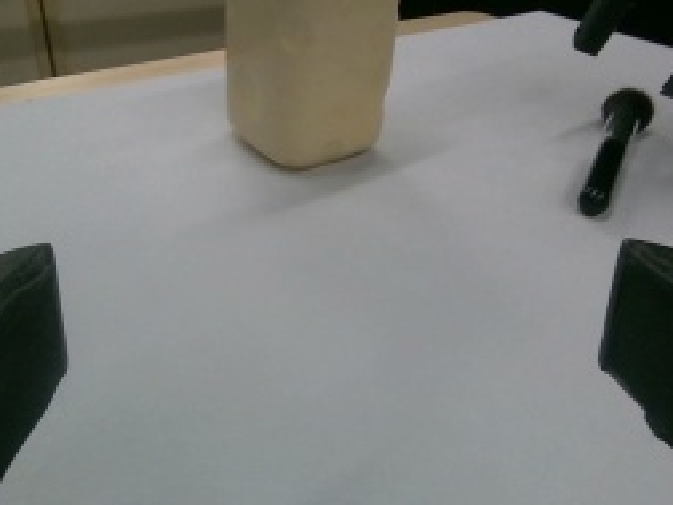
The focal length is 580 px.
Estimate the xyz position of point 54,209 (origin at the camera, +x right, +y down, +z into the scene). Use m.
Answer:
(-0.149, -0.022, 0.291)

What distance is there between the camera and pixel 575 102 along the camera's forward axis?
47.7cm

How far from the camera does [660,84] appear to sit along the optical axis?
20.91 inches

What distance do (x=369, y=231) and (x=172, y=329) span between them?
0.389ft

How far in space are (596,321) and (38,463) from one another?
228 millimetres

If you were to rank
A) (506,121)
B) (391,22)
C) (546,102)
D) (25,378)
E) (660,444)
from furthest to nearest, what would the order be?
1. (546,102)
2. (506,121)
3. (391,22)
4. (660,444)
5. (25,378)

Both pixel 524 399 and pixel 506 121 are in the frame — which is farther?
pixel 506 121

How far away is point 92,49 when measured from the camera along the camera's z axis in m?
1.427

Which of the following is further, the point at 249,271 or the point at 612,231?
the point at 612,231

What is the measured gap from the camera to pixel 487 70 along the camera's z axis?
0.526m

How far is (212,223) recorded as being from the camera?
0.973 feet

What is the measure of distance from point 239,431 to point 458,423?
0.253ft

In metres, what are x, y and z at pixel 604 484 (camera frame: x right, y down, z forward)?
(0.086, 0.075, 0.200)

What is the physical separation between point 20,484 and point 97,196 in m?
0.172

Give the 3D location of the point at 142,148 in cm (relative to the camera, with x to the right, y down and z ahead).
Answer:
(-12.3, -6.6, 35.3)

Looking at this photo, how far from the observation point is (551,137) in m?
0.420

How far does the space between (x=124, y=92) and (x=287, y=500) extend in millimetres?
346

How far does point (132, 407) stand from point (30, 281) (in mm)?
135

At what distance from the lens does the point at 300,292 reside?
0.260m

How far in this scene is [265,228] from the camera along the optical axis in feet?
0.973

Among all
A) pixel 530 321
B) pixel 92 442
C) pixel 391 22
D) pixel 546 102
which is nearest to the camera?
pixel 92 442

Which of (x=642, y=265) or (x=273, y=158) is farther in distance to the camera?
(x=273, y=158)

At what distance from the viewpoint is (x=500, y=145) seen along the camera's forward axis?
40.2cm
